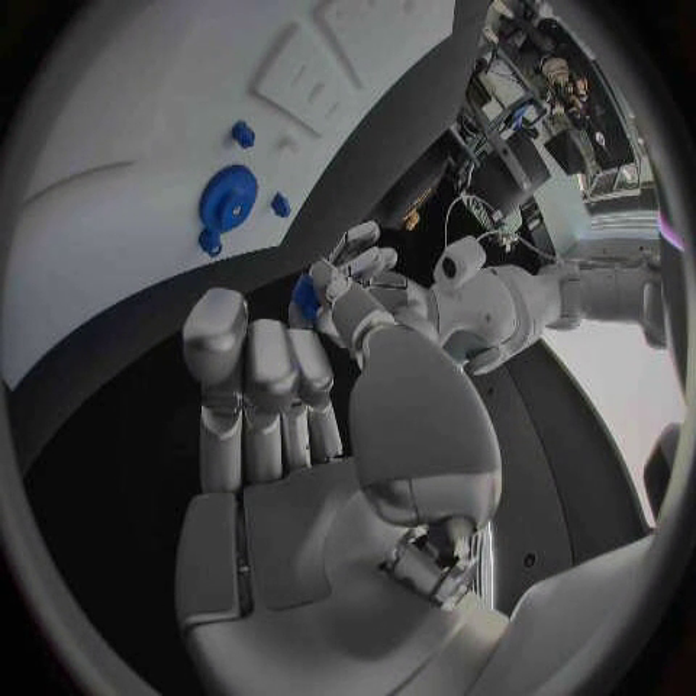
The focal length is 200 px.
Estimate depth: the spot at x=418, y=152. I need it in centimetres.
Answer: 43.6cm.
Estimate depth: the spot at x=238, y=271. I need it in centimetres.
Answer: 28.1cm.
Estimate depth: the spot at x=268, y=260. I need it in centimetres.
Answer: 34.2cm.
Estimate depth: the spot at x=495, y=408. I need it in centimetres.
Answer: 188.6cm.
Estimate depth: the spot at x=364, y=134. I need it in centimetres.
Answer: 23.0cm.
Estimate depth: the spot at x=186, y=282. I need it in centimetres.
Answer: 18.7cm.
What's the depth of the spot at x=353, y=177 in this frame? I need it in centimetres.
Answer: 32.8cm.
